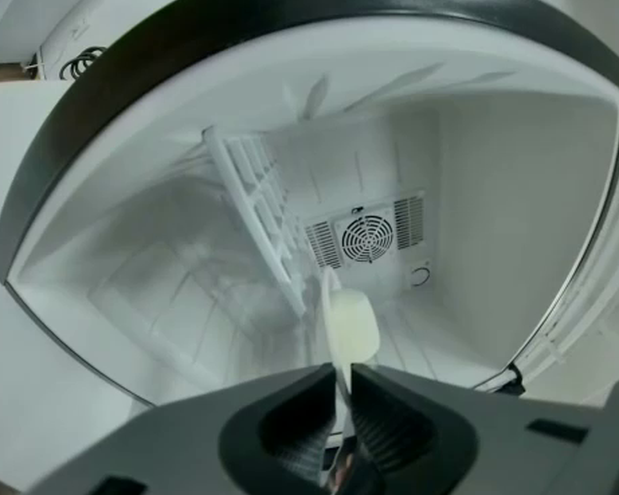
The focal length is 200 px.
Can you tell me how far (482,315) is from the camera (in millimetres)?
223

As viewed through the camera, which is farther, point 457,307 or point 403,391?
point 457,307

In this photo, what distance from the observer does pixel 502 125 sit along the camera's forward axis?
123mm

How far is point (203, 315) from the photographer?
0.258 metres

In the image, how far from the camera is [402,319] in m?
0.338

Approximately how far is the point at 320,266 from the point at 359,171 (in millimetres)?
154

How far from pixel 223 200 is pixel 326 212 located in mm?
136

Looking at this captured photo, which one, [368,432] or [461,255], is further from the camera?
[461,255]

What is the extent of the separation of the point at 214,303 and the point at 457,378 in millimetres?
385

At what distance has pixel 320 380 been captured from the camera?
8.6cm

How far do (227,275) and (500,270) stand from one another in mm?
382

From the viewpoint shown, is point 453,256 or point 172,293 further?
point 453,256

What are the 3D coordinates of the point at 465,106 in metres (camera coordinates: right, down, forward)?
(0.159, -0.158, 0.156)

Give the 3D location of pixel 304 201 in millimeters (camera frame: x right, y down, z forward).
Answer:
(-8, -60, 265)

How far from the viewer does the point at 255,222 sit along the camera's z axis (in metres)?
0.098

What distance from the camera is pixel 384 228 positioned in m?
0.283

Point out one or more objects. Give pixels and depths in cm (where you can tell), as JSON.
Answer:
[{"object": "round fan grille", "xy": [367, 238], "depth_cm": 28.6}, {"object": "plate", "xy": [353, 323]}]

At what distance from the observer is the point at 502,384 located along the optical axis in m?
0.184
